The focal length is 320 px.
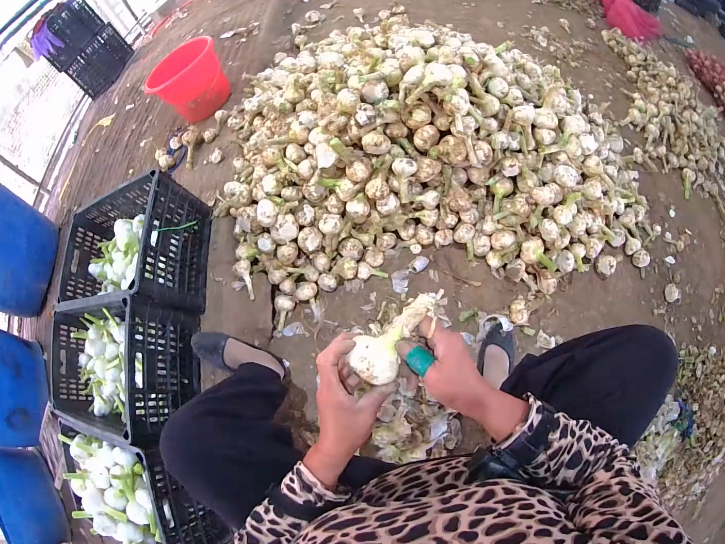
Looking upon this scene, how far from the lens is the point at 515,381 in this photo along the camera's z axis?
1.666ft

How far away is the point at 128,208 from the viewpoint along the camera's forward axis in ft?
2.08

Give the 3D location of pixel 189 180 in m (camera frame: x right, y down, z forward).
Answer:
(-0.510, -0.269, 0.811)

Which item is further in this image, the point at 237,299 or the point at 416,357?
the point at 237,299

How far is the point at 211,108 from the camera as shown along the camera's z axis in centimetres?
82.9

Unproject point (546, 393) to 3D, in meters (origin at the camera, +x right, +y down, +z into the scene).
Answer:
(0.270, 0.179, 0.384)

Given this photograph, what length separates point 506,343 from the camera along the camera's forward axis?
0.65 meters

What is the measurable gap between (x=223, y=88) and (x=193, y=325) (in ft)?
2.41

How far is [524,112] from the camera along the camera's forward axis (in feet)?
1.78

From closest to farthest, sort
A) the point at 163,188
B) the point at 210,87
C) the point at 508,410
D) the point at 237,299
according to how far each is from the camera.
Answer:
the point at 508,410
the point at 163,188
the point at 237,299
the point at 210,87

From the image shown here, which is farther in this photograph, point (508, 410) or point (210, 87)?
point (210, 87)

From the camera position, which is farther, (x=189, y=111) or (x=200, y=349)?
(x=189, y=111)

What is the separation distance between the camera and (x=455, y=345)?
0.30 metres

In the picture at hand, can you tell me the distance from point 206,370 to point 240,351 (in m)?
0.12

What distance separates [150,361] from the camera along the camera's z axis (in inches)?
19.40

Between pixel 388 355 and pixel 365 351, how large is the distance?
0.080 ft

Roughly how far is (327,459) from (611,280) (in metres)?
0.81

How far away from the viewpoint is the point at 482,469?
29.2 centimetres

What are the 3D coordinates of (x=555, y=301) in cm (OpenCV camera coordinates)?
(47.6, 7.5, 67.7)

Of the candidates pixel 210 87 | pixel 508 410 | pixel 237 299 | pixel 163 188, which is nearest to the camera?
pixel 508 410

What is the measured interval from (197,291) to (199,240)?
13.3cm

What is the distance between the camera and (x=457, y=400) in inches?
11.54

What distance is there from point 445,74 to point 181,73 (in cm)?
75.9
